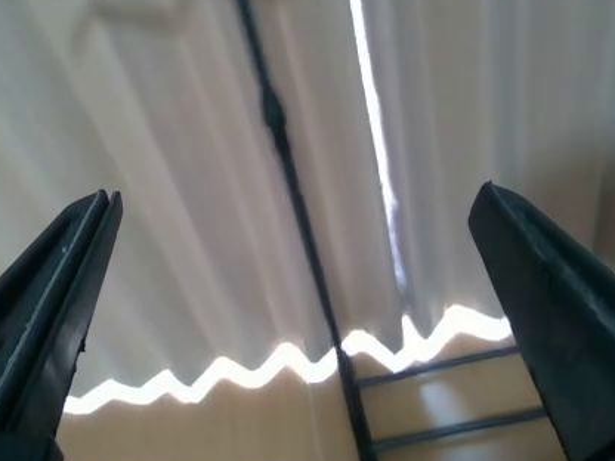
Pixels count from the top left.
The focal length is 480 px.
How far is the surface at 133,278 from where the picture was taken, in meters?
1.087

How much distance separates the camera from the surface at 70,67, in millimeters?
778

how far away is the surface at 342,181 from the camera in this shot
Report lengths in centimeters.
100.0

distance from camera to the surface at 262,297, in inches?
47.6

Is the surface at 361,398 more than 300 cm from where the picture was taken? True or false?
False.

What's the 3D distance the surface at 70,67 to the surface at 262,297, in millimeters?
680

